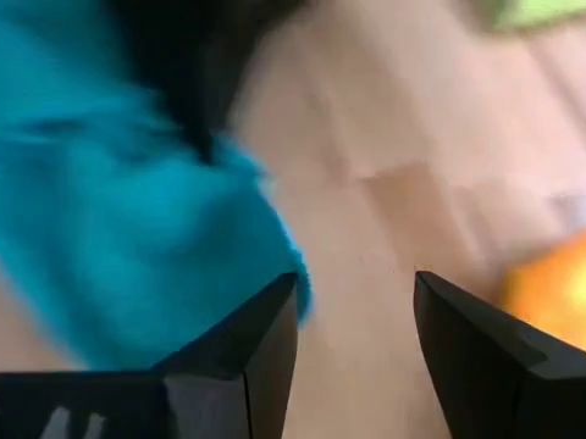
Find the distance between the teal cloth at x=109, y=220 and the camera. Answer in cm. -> 17.0 cm
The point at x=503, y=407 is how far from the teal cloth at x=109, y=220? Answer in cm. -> 15.7 cm
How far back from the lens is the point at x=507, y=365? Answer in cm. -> 6.0 cm
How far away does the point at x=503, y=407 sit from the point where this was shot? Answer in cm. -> 6.1 cm
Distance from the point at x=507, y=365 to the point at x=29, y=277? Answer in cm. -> 16.9 cm
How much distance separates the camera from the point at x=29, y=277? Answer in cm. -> 16.1 cm
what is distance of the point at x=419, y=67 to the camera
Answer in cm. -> 21.2 cm
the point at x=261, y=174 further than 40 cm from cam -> Nope
